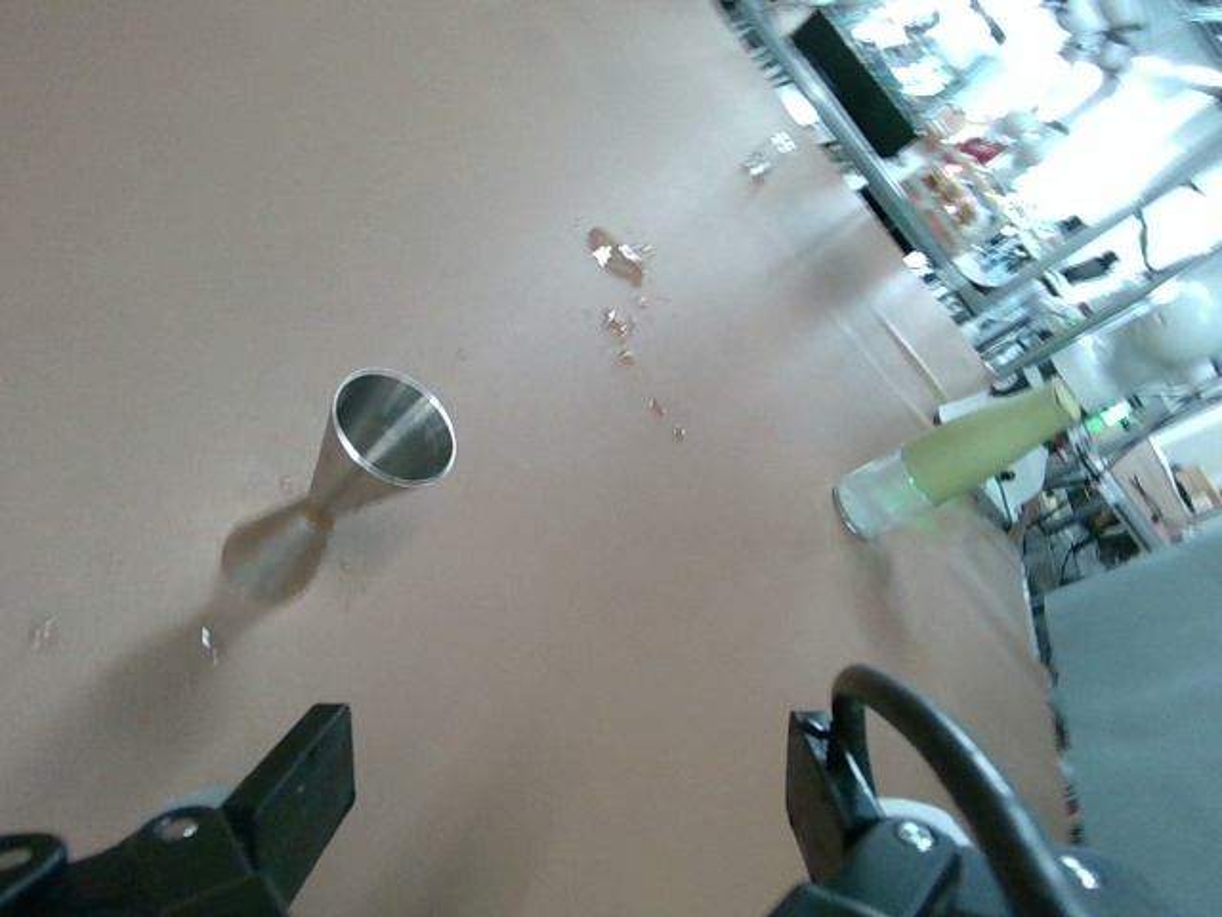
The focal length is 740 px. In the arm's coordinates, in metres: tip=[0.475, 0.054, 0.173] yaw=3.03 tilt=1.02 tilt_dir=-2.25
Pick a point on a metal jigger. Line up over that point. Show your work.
Metal jigger: at (388, 440)
Spot straight below the gripper: (266, 888)
Error right in the image ≈ -0.031 m (as if seen from straight overhead; perspective puts the point's pixel right of the landing spot)
Error up in the image ≈ 0.132 m
Image right, in the arm's axes = (cos(yaw), sin(yaw)) = (cos(3.03), sin(3.03)) = (-0.994, 0.111)
Image up, in the arm's axes = (-sin(yaw), cos(yaw)) = (-0.111, -0.994)
Move = error right × image right + error up × image up = -0.031 × (-0.994, 0.111) + 0.132 × (-0.111, -0.994) = (0.016, -0.135) m
Target = tip + move = (0.475, 0.054) + (0.016, -0.135) = (0.491, -0.081) m
Length of the move = √(0.016² + (-0.135)²) = 0.136 m
Lined up to begin with (within 0.02 m)? 0.136 ≥ 0.02, so no
